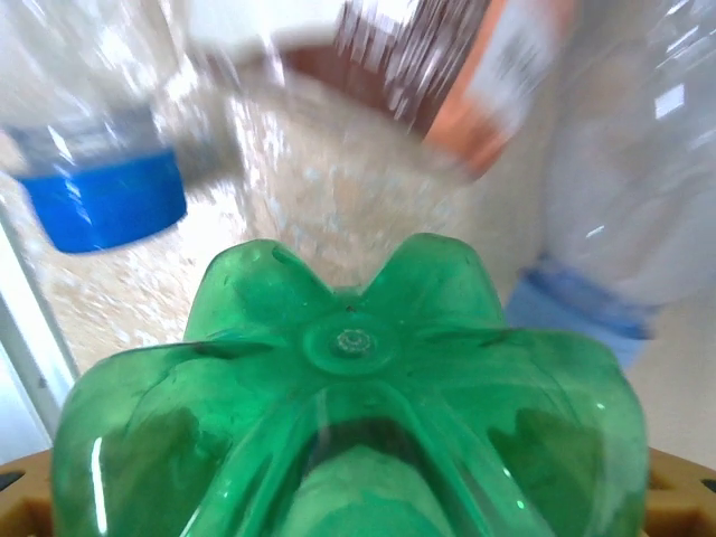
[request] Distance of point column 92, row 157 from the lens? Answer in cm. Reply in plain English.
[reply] Looks like 8.8 cm.
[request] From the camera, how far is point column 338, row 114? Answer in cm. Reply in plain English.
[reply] About 11.4 cm from the camera.
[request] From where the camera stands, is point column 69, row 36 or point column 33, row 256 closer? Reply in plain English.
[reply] Point column 69, row 36 is closer.
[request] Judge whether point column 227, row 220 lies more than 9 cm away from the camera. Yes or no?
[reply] Yes.
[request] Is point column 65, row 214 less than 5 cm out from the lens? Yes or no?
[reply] No.
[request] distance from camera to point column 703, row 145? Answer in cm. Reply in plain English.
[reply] Its depth is about 11.1 cm.
